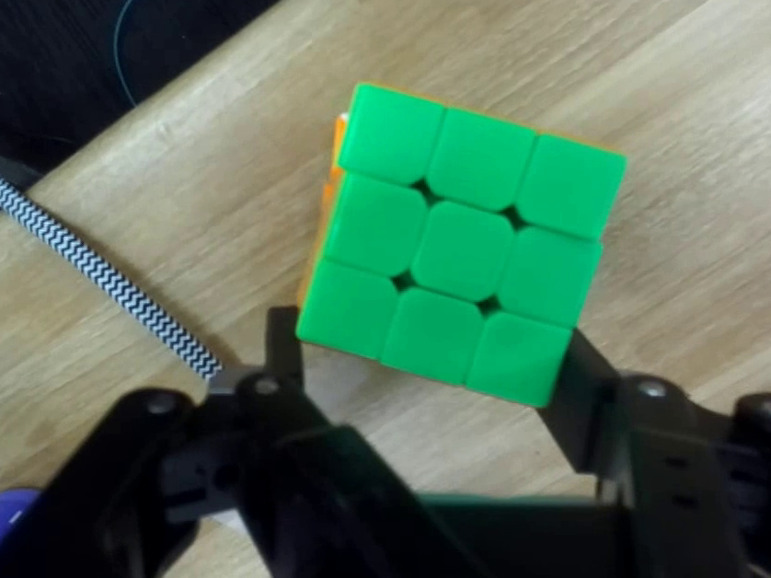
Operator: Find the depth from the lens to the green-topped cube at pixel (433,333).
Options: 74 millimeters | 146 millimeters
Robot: 146 millimeters
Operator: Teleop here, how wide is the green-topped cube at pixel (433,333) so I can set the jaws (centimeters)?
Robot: 1.9 centimeters.
